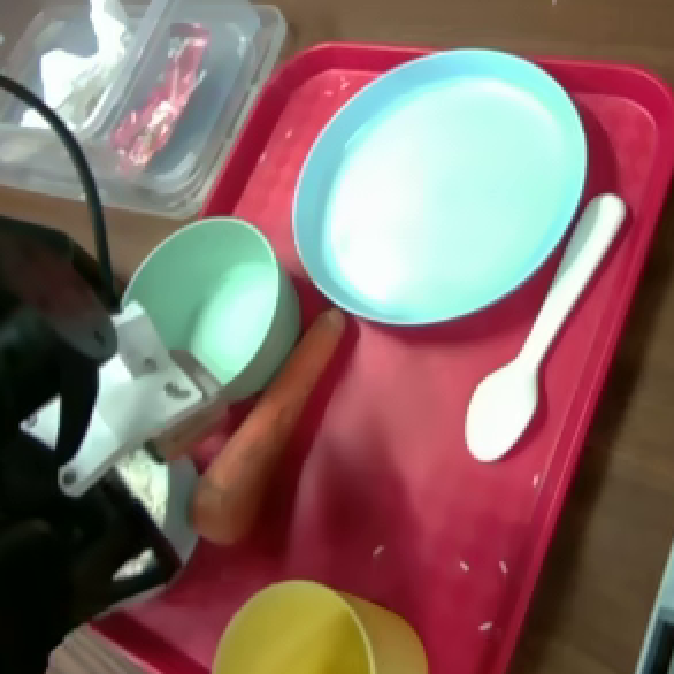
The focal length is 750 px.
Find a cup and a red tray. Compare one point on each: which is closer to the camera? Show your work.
Cup: at (318, 647), depth ~ 34.1 cm
Red tray: at (406, 523), depth ~ 38.6 cm
Comparison: 34.1 < 38.6
Closer to the camera: cup
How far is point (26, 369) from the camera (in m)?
0.236
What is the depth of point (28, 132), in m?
0.500
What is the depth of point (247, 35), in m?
0.575
